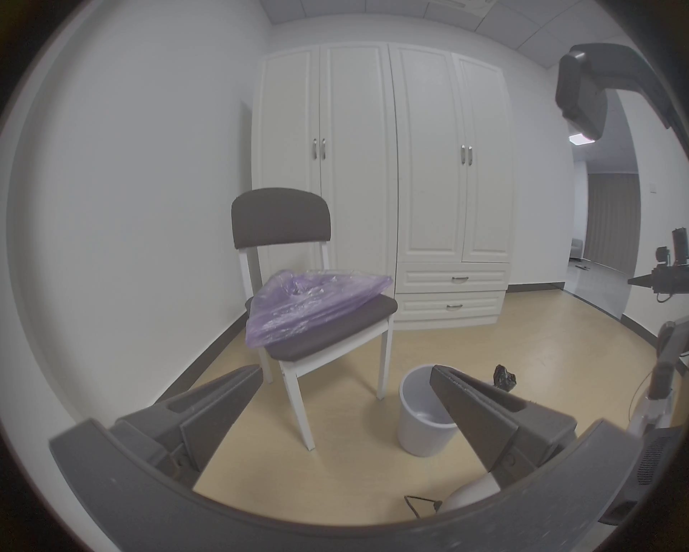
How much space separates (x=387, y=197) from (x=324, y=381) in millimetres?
942

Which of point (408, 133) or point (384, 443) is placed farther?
point (408, 133)

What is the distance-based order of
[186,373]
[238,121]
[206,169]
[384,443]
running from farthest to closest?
[238,121] > [206,169] > [186,373] > [384,443]

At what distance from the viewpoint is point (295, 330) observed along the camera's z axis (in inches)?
14.42

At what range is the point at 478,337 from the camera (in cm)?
98.0

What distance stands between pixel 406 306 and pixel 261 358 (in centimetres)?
82.9

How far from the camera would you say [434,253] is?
971 millimetres

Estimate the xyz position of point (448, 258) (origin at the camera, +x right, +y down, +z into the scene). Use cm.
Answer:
(58.9, -10.6, 97.1)

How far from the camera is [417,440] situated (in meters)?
0.389

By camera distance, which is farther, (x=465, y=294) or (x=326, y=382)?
(x=465, y=294)

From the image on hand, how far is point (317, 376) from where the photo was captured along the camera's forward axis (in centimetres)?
79.4

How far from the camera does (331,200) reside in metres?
0.921

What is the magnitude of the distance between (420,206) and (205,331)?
4.315 ft

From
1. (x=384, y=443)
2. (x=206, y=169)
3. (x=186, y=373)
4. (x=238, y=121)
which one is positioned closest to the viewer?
(x=384, y=443)

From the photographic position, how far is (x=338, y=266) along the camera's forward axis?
3.369 ft

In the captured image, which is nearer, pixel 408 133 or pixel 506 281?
pixel 408 133

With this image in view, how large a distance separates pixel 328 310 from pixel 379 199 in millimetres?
713

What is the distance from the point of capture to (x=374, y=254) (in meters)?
0.996

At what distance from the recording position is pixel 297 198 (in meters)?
0.659

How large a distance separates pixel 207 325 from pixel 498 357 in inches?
62.45

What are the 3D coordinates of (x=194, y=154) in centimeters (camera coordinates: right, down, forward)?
(-75.9, -61.9, 67.0)

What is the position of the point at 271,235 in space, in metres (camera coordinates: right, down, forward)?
(-0.254, -0.142, 0.616)

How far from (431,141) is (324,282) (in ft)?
3.019
